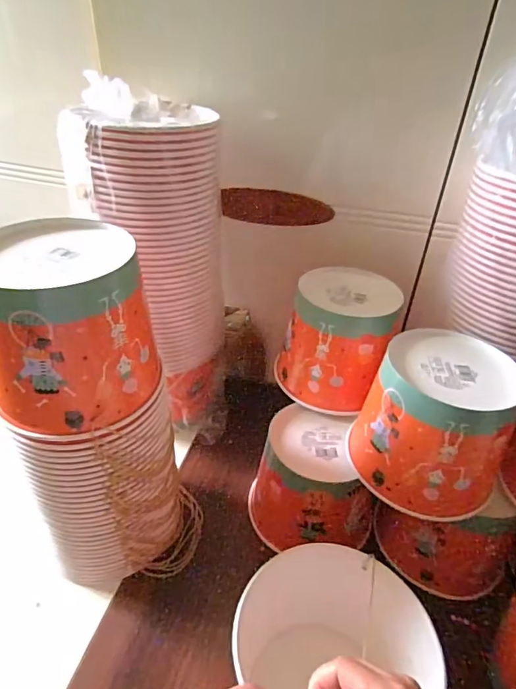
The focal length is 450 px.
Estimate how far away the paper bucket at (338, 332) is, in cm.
59.0
